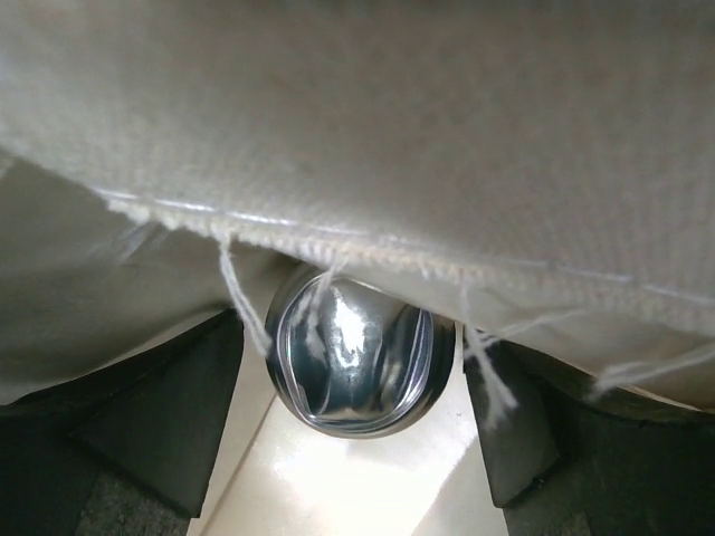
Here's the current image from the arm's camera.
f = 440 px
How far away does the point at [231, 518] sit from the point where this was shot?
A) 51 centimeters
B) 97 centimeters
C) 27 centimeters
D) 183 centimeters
C)
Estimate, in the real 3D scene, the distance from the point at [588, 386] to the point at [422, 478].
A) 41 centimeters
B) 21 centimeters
B)
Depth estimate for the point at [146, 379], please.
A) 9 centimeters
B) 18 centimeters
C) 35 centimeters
A)
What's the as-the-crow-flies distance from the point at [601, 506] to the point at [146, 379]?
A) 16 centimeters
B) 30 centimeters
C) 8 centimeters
C)
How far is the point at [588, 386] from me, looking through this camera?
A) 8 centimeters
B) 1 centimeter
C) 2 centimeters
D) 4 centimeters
A)
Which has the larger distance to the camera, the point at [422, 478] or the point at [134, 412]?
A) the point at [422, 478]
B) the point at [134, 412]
A)
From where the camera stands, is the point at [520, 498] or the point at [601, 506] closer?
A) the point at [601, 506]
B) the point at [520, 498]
A)
